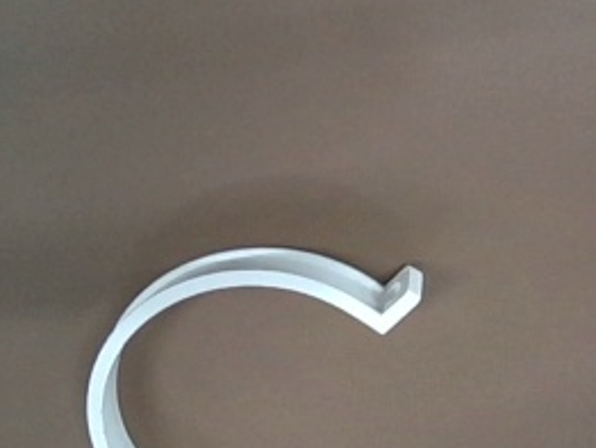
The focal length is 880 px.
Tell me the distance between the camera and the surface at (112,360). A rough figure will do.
Around 407 millimetres.
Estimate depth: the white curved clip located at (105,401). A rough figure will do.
Around 417 millimetres.
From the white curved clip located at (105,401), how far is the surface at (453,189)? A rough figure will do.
Around 187 millimetres.
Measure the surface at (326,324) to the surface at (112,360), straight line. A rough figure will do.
Around 97 millimetres.
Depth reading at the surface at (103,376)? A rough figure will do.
Around 409 millimetres.
